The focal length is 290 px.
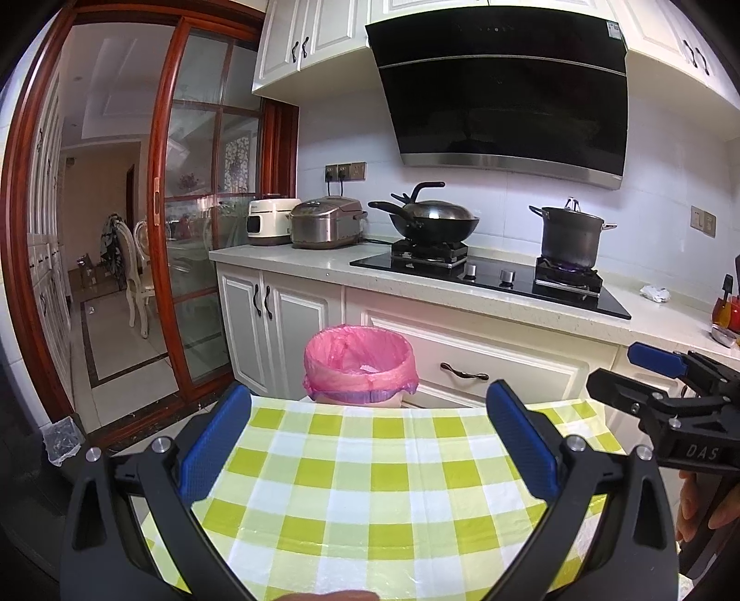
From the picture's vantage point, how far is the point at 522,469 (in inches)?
3.00

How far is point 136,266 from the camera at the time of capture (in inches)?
71.64

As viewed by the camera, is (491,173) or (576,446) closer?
(576,446)

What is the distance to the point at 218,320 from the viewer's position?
147.2cm

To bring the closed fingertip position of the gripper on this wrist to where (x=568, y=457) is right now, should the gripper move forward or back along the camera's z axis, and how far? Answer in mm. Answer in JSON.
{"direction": "back", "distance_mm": 69}

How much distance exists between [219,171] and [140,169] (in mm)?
3686

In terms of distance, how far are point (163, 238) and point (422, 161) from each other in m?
1.199

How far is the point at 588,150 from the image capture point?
0.646m

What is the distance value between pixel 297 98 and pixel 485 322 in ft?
4.919

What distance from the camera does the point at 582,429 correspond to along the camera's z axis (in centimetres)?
42.4

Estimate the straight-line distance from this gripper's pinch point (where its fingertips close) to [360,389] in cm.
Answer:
43.3

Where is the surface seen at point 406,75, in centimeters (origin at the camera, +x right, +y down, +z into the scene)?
(13.6, -82.9, 78.2)

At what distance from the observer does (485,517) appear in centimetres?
29.0

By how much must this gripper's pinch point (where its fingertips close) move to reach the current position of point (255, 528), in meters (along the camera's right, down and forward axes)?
(-0.150, 0.260, 0.136)

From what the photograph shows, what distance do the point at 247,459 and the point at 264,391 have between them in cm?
93.7

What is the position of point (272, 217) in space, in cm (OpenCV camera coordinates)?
(-44.5, -40.0, 122.5)

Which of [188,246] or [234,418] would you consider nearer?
[234,418]

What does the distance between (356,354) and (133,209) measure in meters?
5.146

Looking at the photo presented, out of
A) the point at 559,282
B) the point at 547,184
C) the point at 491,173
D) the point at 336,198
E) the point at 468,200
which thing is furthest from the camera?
the point at 336,198

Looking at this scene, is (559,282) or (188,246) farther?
(188,246)

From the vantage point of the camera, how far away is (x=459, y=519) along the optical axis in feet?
0.963

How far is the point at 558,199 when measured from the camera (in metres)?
0.887

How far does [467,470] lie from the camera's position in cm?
38.0

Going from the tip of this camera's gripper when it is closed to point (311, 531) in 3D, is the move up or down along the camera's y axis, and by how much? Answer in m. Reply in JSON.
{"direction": "down", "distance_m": 0.259}

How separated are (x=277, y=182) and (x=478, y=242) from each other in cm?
118.2

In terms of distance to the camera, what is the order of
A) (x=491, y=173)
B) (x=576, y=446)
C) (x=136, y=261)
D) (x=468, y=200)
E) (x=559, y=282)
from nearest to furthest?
(x=576, y=446)
(x=559, y=282)
(x=491, y=173)
(x=468, y=200)
(x=136, y=261)

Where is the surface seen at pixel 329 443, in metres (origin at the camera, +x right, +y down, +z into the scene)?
(-0.068, 0.237, 0.443)
